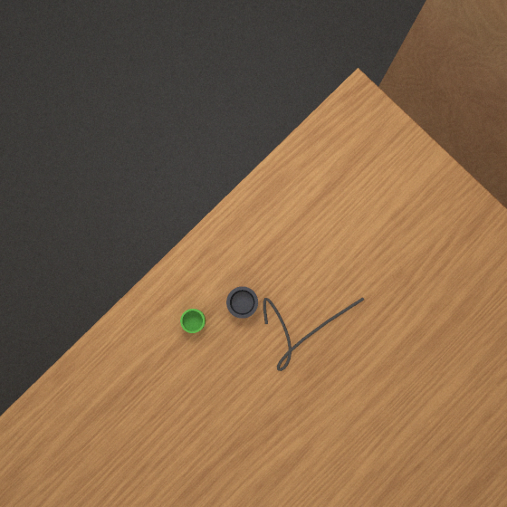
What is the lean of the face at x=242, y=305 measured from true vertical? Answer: 90 degrees
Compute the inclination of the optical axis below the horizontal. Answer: 84 degrees
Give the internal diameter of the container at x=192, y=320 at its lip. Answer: 2.9 cm
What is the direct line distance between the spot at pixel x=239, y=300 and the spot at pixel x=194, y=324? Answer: 7.4 cm
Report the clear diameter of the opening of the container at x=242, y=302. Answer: 3.5 cm
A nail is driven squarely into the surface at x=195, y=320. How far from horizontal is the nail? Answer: 90 degrees
